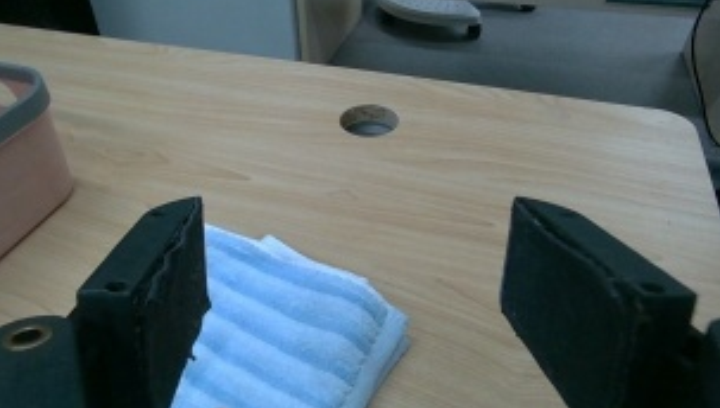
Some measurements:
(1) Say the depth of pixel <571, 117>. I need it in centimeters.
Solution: about 44.0 centimeters
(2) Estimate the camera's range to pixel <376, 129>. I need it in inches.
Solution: about 16.9 inches
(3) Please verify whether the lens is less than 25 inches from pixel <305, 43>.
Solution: no
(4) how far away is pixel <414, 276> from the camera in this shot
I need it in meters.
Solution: about 0.310 meters
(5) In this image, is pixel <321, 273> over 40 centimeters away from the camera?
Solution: no
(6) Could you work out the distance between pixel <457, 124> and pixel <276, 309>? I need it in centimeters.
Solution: about 23.7 centimeters
